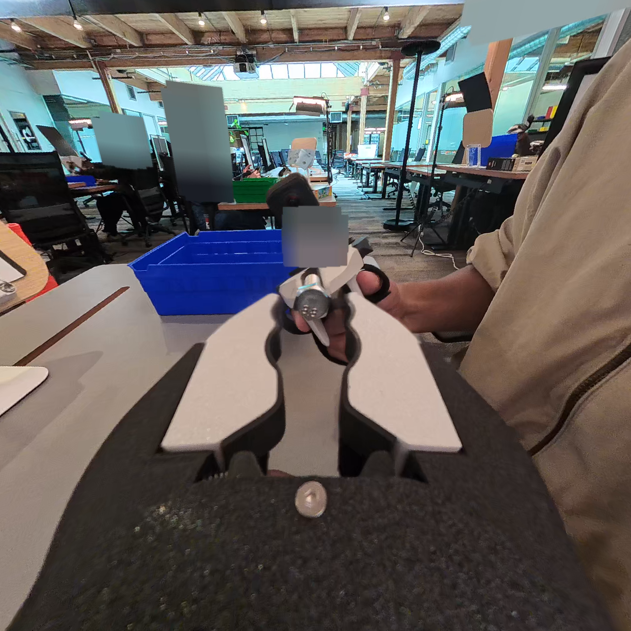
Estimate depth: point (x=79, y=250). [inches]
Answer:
113
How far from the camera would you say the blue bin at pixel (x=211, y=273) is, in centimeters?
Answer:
43
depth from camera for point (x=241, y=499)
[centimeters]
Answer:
5
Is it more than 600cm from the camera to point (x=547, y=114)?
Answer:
No
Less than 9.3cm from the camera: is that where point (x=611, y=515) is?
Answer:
No
